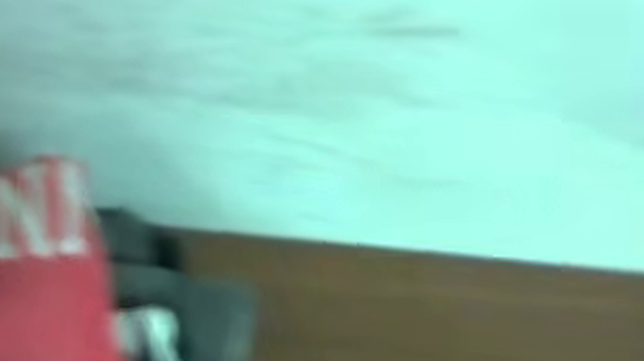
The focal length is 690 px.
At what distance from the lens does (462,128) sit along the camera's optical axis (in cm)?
35.2

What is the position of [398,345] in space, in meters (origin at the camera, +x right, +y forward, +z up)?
(0.043, 0.400, -0.095)

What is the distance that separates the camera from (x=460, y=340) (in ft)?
1.346

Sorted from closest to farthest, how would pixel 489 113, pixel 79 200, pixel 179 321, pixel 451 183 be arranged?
pixel 79 200
pixel 179 321
pixel 489 113
pixel 451 183

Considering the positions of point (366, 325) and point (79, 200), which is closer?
point (79, 200)

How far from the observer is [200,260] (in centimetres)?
40.8

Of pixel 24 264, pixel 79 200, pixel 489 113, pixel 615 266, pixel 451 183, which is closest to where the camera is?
pixel 24 264

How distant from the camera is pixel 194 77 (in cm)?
31.9

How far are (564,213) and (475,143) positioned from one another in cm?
8.6

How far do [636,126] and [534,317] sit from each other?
0.133 meters

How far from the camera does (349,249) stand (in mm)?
433

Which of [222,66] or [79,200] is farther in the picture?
[222,66]

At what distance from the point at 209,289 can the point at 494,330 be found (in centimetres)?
18.2

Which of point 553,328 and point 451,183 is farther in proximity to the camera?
point 553,328

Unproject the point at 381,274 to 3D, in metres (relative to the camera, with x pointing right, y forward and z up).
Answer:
(0.035, 0.427, -0.058)

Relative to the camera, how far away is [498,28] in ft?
0.995

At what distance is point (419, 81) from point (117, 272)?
16.6cm

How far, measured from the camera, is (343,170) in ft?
1.236

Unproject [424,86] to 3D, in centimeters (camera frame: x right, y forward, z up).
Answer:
(4.5, 32.9, 4.2)

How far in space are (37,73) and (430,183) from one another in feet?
0.693

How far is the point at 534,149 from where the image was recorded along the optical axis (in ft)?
1.200

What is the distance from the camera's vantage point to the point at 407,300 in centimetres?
41.9

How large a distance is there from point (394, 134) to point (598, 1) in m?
0.106
